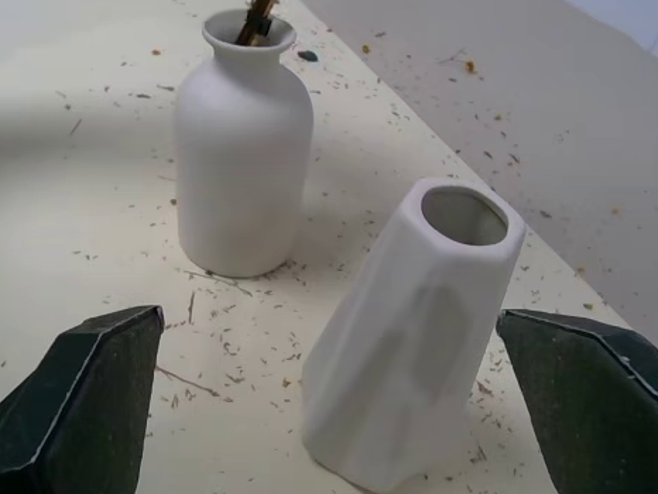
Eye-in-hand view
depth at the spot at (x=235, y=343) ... 0.303 metres.
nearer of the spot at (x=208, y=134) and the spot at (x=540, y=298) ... The spot at (x=208, y=134).
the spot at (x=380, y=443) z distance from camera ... 0.229 metres.
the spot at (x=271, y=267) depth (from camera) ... 0.341 metres.
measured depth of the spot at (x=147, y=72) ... 0.487 metres.
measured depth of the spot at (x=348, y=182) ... 0.424 metres.
